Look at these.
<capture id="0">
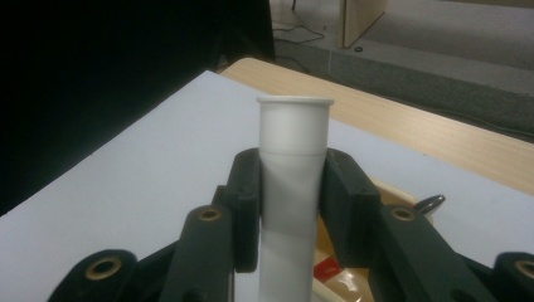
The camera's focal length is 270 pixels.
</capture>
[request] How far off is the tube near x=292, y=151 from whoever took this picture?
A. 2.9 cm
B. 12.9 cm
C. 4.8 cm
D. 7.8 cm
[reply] D.
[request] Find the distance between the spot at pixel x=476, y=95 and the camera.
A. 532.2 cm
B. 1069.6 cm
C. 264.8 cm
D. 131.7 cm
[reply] D.
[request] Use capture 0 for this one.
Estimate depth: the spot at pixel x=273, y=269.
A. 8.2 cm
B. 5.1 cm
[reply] A.
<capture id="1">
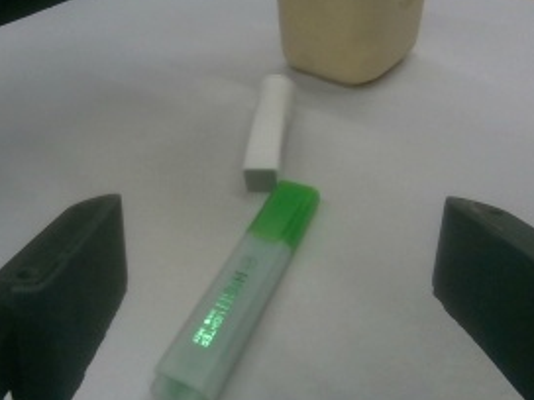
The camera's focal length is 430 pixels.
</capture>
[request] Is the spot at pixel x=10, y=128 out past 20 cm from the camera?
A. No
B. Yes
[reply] B.
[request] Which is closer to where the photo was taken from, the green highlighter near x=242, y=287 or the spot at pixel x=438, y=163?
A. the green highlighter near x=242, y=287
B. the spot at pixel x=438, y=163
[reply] A.
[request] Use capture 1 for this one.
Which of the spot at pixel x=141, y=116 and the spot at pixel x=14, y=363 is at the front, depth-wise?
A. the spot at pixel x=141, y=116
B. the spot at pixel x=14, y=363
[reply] B.
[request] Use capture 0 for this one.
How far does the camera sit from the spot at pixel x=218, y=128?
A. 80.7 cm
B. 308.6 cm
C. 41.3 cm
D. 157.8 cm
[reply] C.
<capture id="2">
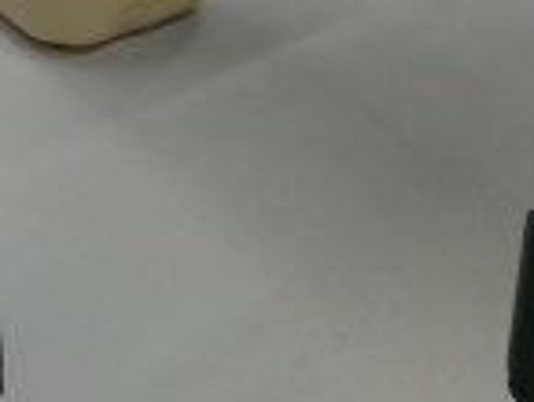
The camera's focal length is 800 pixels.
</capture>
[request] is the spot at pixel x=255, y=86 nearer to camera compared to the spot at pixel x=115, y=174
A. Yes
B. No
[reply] B.
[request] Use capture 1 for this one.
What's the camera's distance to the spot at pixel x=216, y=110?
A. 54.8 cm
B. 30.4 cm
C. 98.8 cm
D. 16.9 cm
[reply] B.
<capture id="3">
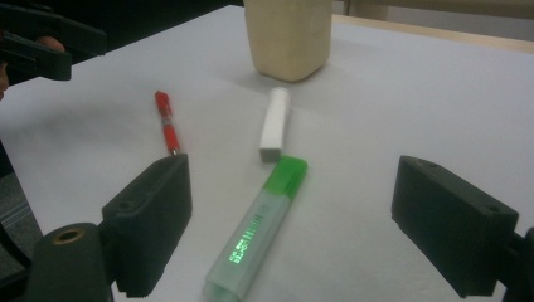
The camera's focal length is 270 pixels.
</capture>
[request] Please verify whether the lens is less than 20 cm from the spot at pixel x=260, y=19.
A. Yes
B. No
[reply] B.
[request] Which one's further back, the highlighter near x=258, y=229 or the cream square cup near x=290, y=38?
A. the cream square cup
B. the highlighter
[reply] A.
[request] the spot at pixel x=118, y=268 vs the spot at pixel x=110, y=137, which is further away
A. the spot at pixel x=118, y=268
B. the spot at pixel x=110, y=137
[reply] B.
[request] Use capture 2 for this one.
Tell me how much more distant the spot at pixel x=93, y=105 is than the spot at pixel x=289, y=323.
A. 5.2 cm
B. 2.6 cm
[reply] A.
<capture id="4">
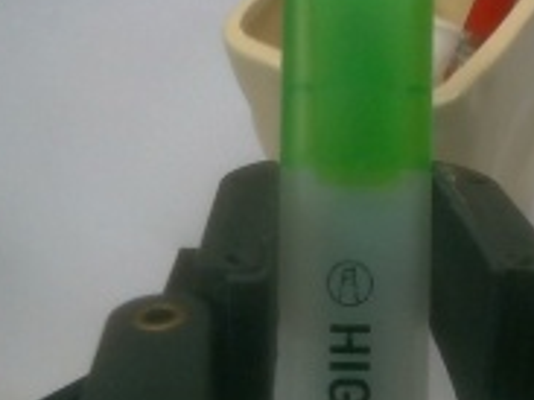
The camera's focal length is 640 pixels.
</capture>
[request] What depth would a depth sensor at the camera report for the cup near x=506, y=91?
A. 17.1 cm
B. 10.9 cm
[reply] A.
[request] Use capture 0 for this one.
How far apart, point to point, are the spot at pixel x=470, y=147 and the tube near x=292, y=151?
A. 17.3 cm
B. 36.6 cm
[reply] B.
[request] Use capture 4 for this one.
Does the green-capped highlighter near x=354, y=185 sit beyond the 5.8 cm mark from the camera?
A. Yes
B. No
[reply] A.
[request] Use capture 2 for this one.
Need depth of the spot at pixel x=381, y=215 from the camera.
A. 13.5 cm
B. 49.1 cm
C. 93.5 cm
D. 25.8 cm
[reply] D.
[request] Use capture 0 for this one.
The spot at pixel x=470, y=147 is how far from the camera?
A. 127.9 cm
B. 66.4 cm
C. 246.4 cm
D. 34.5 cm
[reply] D.
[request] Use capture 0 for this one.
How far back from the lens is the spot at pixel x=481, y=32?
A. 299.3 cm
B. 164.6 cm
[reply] B.
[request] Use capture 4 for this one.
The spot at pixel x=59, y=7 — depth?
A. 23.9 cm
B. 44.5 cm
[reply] B.
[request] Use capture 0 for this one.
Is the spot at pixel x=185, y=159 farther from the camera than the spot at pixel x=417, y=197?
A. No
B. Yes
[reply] B.
